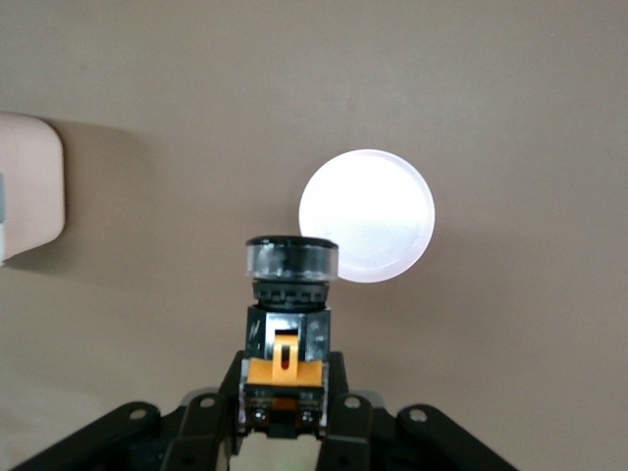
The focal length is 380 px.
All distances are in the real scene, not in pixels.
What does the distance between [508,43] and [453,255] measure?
0.276m

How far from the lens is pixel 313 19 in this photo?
491 millimetres

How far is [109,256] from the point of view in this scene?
1.977 ft

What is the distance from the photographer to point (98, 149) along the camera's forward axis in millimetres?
571

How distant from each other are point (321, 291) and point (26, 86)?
66.4 cm

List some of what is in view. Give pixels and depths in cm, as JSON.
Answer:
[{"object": "pink plate", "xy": [367, 215], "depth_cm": 52.8}, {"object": "switch", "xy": [288, 316], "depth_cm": 12.8}]

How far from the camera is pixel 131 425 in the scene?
4.14 inches

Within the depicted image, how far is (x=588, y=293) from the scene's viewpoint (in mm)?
508

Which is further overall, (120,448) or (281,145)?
(281,145)

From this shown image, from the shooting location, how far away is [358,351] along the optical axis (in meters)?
0.573

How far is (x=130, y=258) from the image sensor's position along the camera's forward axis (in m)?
0.598

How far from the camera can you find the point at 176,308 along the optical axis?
1.980ft

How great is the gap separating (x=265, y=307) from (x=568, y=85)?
1.678 feet

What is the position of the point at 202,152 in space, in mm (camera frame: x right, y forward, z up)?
(-165, 550, 123)

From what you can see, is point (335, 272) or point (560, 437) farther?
point (560, 437)

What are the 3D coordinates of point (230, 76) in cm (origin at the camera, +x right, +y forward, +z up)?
(-11.9, 52.2, 22.3)

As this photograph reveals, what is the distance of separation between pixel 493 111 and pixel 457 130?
4.8 centimetres
